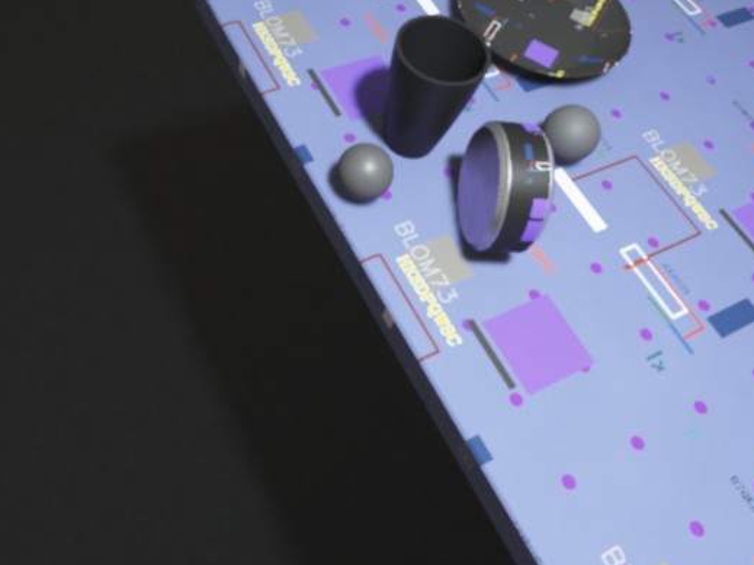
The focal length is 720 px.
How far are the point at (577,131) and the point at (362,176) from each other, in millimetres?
166
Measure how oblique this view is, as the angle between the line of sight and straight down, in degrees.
31
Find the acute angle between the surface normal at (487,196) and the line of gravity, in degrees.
90
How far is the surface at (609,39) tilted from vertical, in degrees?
57
